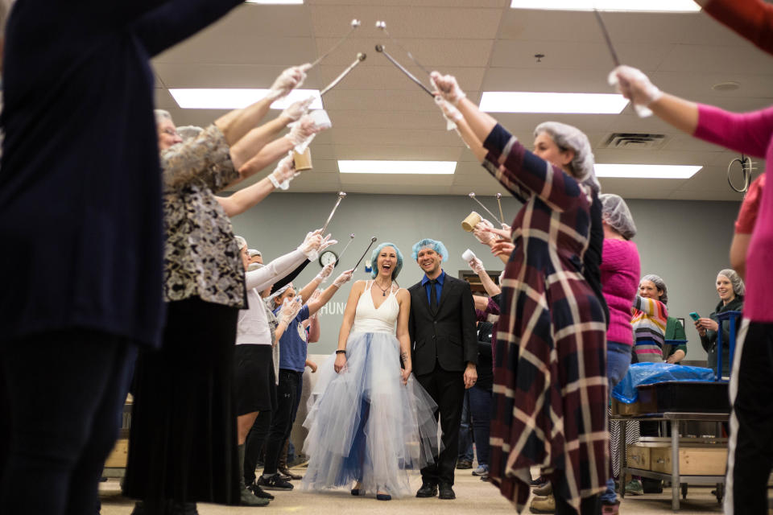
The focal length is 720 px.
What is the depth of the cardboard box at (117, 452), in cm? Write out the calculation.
Edges: (119, 438), (119, 468)
True size ~ 16.0 cm
Size in pixels = 468 - 438 = 30 px
Distance from the camera = focal length * true size / size in pixels = 720 * 16.0 / 30 = 384.0 cm
